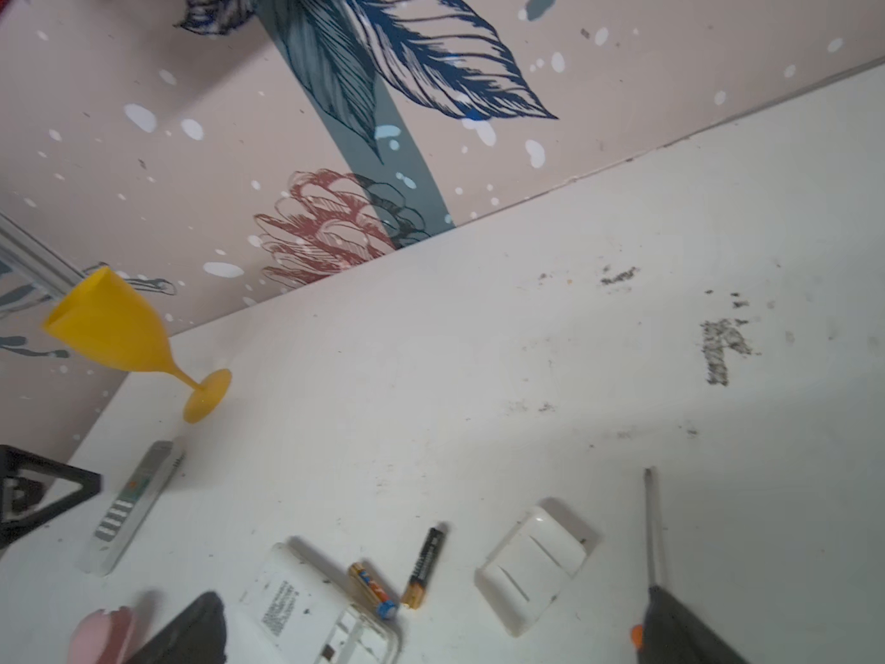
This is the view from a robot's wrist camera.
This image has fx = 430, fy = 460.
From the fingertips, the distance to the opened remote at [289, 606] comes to 221 mm.
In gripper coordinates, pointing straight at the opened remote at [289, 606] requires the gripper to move down.
